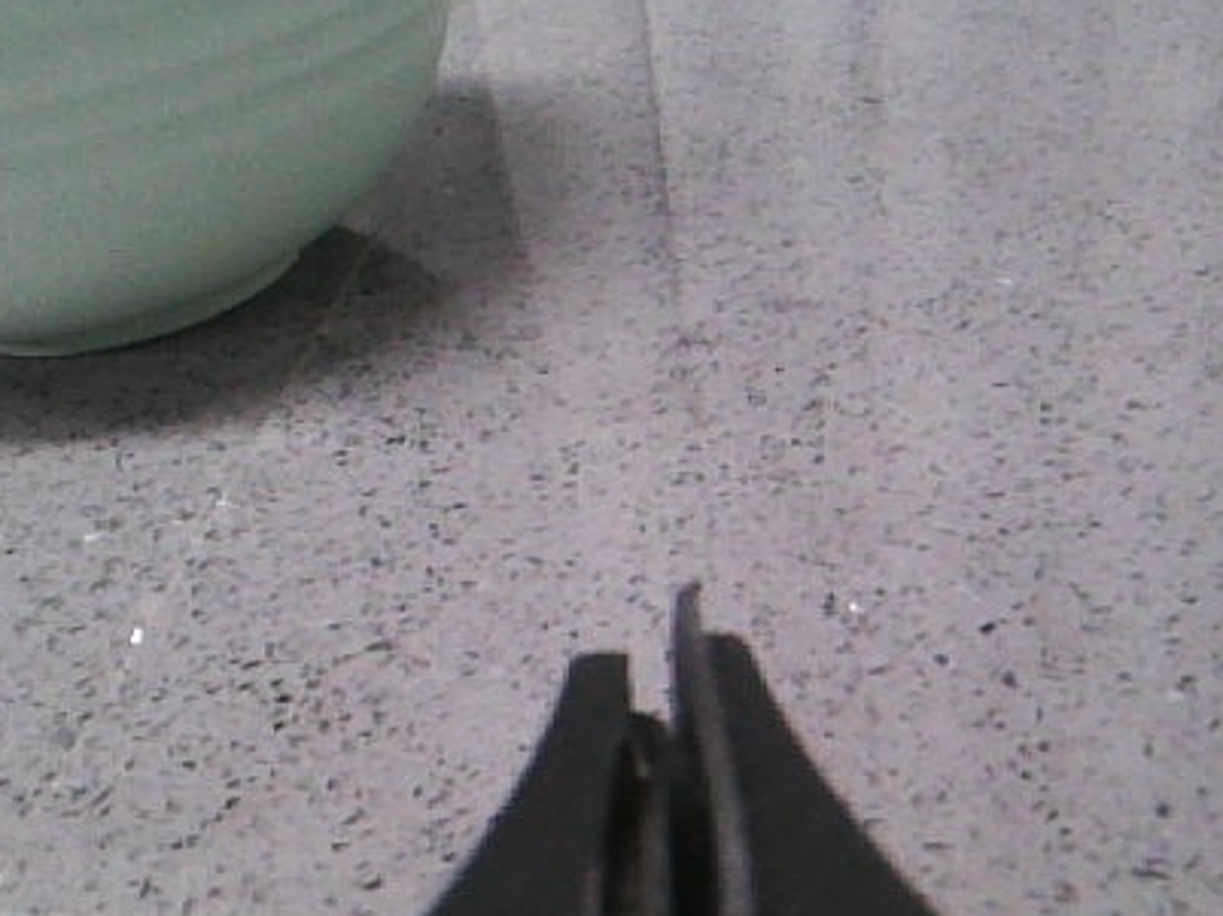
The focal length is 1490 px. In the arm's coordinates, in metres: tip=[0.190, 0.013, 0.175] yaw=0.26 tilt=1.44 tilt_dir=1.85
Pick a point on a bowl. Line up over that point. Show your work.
Bowl: at (50, 56)
Going straight down, the gripper lands: below the image
Gap right in the image: about -0.099 m
Gap up in the image: about 0.158 m
Image right, in the arm's axes = (cos(yaw), sin(yaw)) = (cos(0.26), sin(0.26)) = (0.966, 0.257)
Image up, in the arm's axes = (-sin(yaw), cos(yaw)) = (-0.257, 0.966)
Move = gap right * image right + gap up * image up = -0.099 * (0.966, 0.257) + 0.158 * (-0.257, 0.966) = (-0.136, 0.127) m
Target = tip + move = (0.190, 0.013) + (-0.136, 0.127) = (0.054, 0.140) m
Distance to move = sqrt((-0.136)^2 + 0.127^2) = 0.186 m
Lined up before moving (within 0.02 m)? 0.186 >= 0.02, so no
